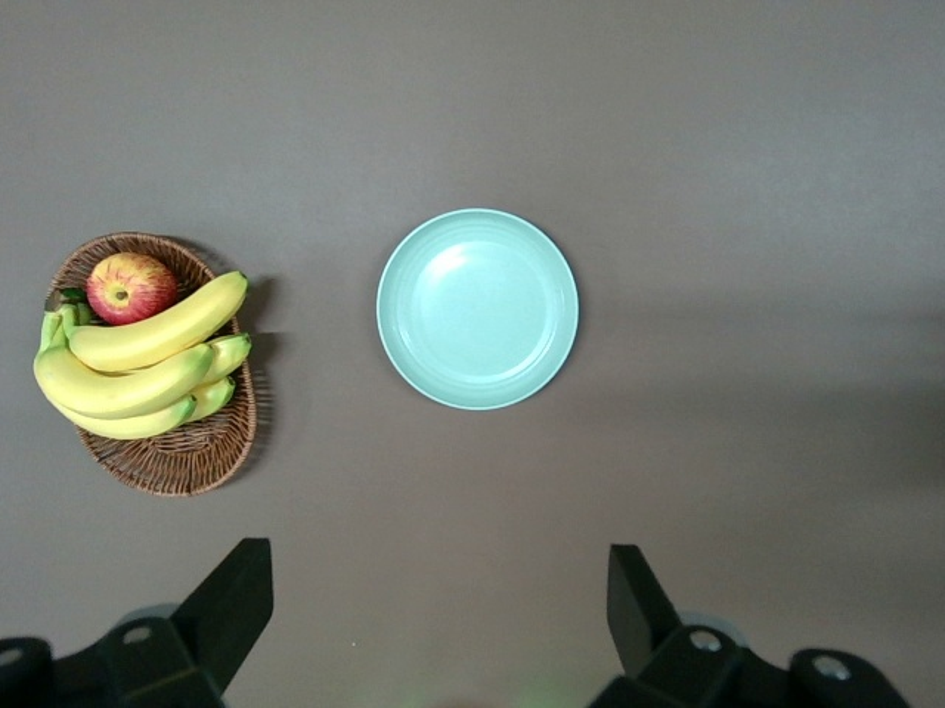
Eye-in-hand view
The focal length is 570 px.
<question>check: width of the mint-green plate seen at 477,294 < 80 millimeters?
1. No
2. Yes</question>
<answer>1. No</answer>
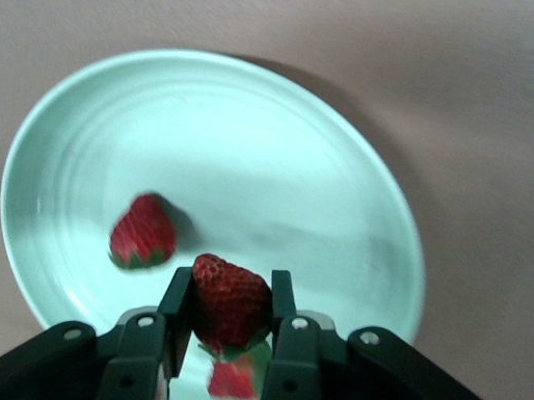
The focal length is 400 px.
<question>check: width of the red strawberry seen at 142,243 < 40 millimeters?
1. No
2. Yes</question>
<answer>2. Yes</answer>
